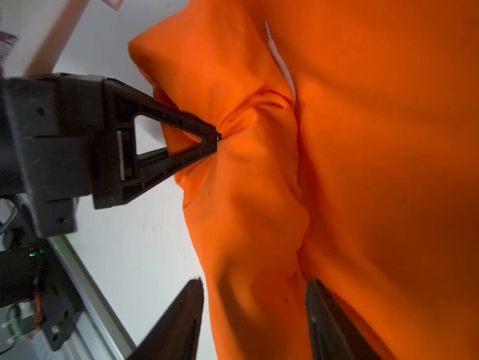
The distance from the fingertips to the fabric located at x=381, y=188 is 4 inches.
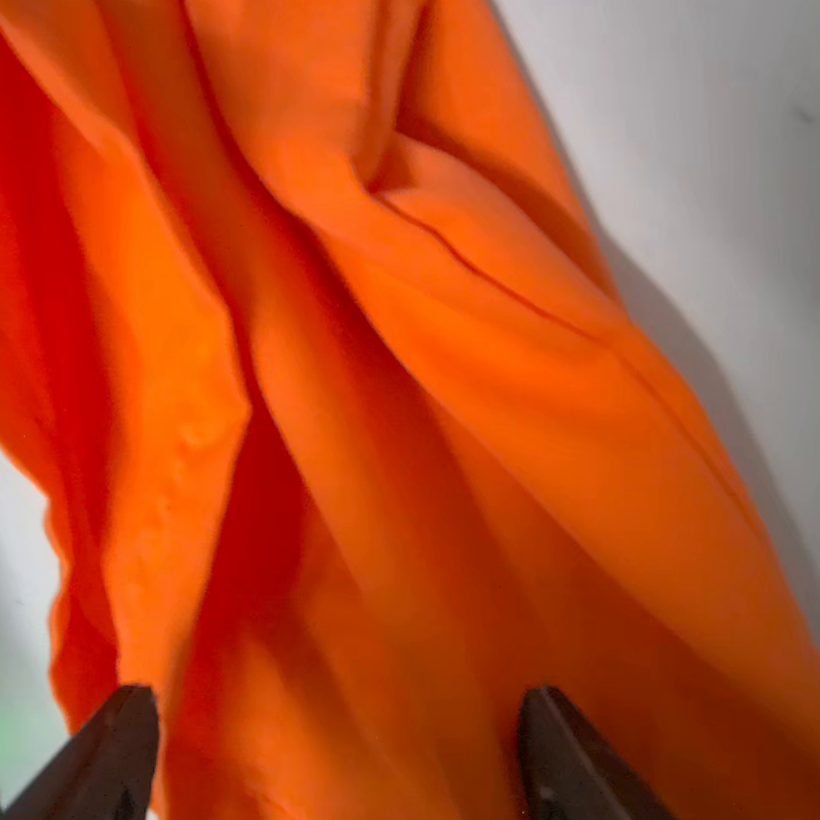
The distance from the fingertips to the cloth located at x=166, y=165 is 4 inches.
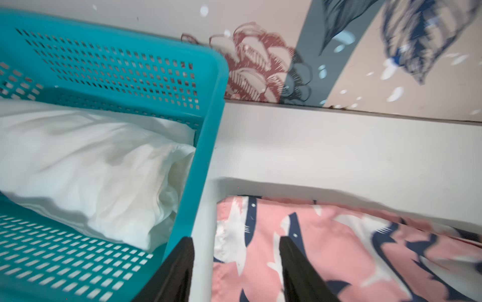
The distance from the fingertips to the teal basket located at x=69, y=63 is 14 inches.
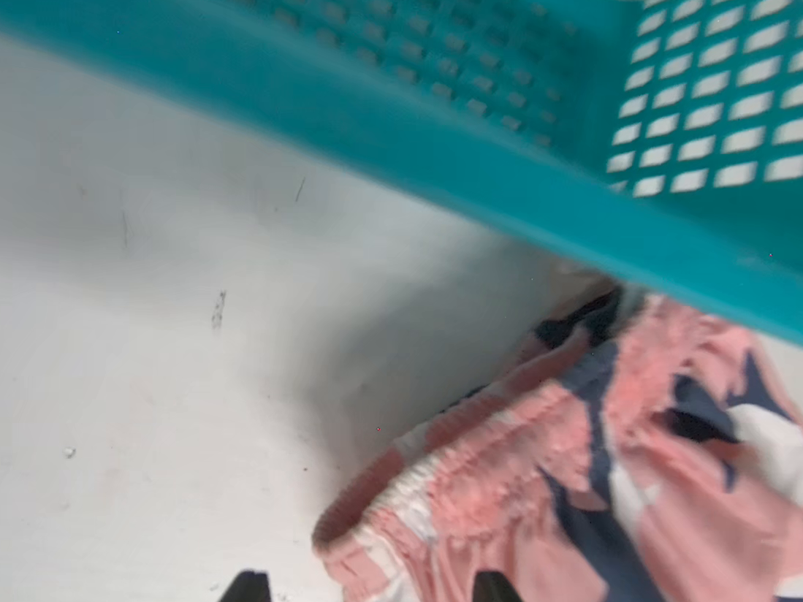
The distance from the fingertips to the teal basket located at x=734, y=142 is 6 inches.
